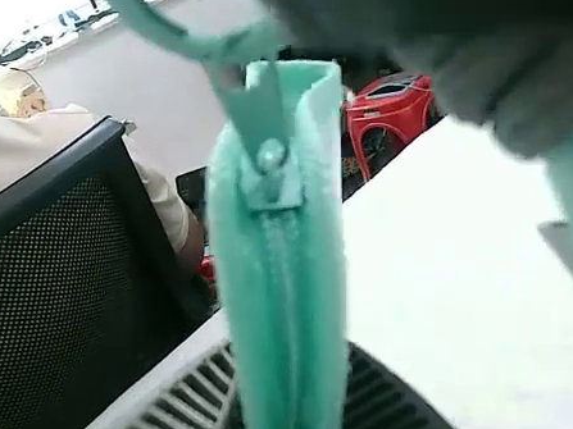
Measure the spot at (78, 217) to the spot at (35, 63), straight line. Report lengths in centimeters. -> Close to 188.2 centimeters.
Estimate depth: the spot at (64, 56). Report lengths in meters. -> Around 2.172 meters.
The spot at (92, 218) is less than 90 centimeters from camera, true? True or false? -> True.
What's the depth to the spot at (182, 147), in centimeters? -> The spot at (182, 147) sits about 243.0 centimeters away.
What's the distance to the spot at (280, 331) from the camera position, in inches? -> It's about 3.4 inches away.
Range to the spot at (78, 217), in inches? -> About 18.4 inches.
